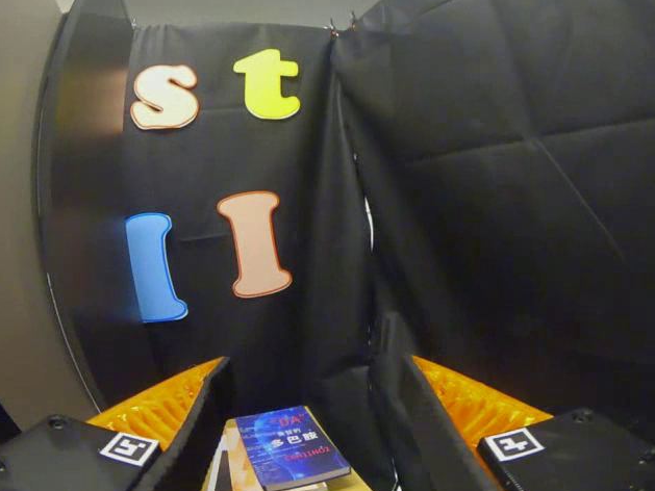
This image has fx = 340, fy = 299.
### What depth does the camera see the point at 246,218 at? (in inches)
33.5 in

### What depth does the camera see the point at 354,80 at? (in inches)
32.6 in

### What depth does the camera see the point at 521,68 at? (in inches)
15.5 in

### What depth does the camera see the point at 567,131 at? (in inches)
14.0 in

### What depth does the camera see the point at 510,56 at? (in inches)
15.9 in

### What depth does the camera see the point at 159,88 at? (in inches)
28.2 in

